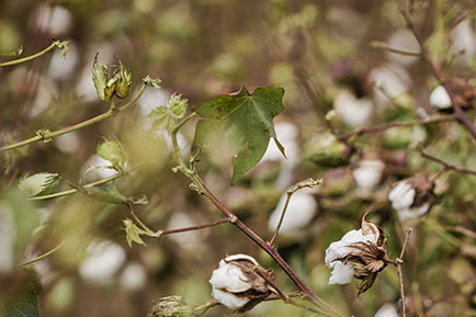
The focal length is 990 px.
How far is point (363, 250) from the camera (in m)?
0.635
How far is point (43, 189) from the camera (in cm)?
66.1
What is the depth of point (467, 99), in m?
0.860
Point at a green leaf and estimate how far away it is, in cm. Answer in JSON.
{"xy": [241, 124], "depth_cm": 69.3}
